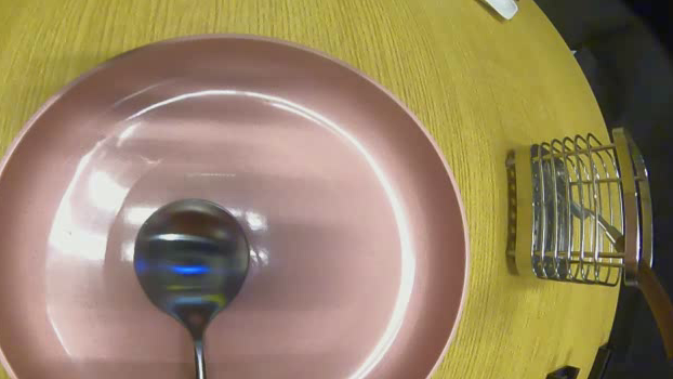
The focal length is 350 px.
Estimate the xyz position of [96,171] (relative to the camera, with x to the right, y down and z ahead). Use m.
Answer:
(-0.090, -0.012, 0.115)

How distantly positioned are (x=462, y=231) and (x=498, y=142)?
0.122 metres

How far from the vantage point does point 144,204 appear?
124 millimetres

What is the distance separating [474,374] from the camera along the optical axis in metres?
0.205

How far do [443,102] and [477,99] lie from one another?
0.045m

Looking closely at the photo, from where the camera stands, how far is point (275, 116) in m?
0.156

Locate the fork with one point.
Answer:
[634, 261]

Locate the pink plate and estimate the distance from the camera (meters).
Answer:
(115, 131), 0.120 meters

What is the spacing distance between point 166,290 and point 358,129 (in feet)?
0.395

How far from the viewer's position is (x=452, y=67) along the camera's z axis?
0.247 metres

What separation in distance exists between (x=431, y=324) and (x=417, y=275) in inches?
1.10

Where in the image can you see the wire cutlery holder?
(575, 209)

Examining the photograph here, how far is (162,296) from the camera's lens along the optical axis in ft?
0.372

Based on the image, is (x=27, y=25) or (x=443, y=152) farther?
(x=443, y=152)

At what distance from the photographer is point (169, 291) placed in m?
0.114

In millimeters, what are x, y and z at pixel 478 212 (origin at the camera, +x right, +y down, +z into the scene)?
(95, 12, 222)

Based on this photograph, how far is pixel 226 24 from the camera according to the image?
172 millimetres

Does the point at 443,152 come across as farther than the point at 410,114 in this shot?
Yes

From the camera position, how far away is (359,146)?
17.2cm

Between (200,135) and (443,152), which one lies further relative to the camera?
(443,152)

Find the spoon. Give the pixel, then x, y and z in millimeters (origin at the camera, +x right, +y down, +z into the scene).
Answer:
(193, 266), at (-51, 32, 117)
